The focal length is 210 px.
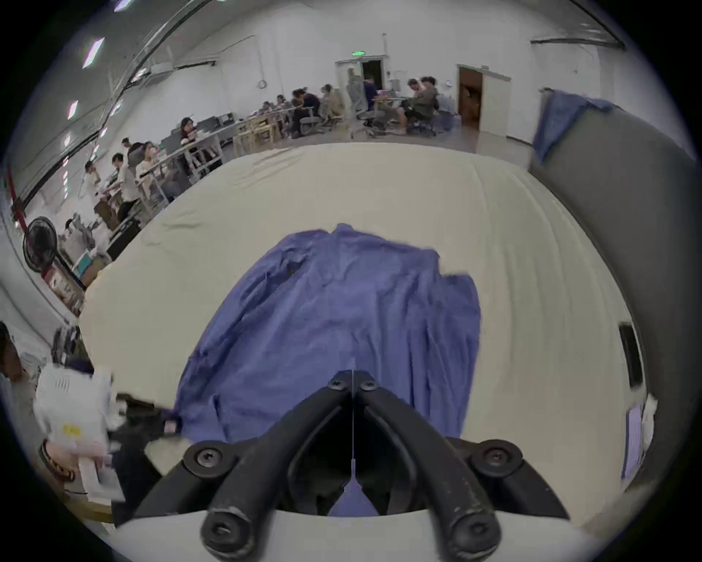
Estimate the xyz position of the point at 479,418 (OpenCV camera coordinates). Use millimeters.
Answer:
(162, 172, 191)

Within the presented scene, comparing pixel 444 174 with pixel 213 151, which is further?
pixel 213 151

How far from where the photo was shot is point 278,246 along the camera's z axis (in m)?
0.429

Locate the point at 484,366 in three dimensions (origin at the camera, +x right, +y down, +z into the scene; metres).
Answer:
(0.185, 0.119, 0.234)

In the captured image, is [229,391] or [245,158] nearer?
[229,391]

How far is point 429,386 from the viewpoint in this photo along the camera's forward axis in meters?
0.229

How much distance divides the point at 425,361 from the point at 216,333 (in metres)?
0.326

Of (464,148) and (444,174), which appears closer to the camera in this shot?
(444,174)

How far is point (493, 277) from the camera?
0.330 meters

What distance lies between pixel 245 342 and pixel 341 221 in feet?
1.089

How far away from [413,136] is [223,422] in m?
4.495

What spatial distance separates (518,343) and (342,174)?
0.711m

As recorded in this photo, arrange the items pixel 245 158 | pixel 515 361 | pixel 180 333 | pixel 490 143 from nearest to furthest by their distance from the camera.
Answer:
pixel 515 361 < pixel 180 333 < pixel 245 158 < pixel 490 143

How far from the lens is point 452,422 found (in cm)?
19.5

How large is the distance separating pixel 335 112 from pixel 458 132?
3.138 meters

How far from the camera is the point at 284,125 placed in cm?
395.2

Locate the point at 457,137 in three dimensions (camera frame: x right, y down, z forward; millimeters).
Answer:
(2354, -3174, 3482)

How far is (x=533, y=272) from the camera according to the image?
327 millimetres

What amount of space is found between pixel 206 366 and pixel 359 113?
395.4cm

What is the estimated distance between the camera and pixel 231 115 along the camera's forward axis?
547.6 centimetres

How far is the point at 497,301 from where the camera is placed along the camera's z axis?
298mm

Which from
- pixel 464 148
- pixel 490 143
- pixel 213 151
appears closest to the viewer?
pixel 213 151

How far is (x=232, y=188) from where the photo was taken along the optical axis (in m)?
0.747
